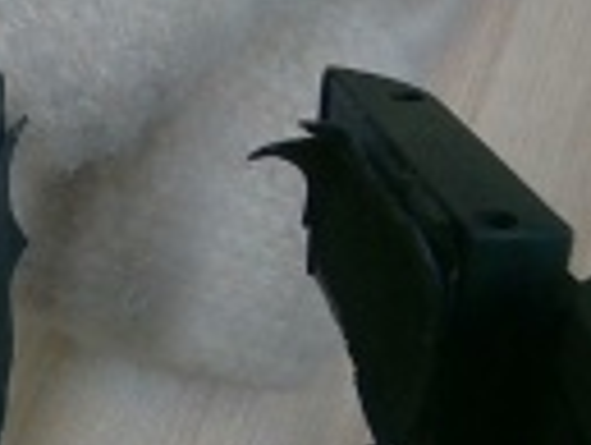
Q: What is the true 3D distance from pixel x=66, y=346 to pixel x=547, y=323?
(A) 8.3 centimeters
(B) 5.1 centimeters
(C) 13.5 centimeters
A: A
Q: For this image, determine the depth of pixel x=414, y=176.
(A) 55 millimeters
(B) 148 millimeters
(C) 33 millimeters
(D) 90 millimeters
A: D
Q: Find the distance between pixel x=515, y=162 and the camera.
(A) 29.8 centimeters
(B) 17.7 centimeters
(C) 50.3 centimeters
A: B
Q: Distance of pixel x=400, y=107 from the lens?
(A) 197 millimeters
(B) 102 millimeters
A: B
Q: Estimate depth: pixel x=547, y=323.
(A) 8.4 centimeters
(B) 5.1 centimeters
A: A
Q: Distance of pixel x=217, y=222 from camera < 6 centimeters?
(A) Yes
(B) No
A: B
